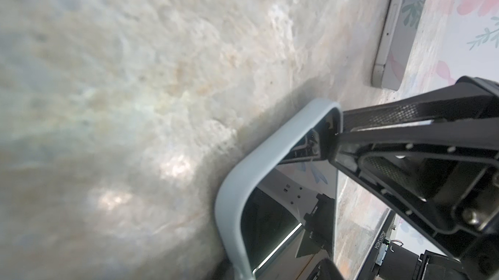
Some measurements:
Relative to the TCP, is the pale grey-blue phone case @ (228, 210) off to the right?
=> no
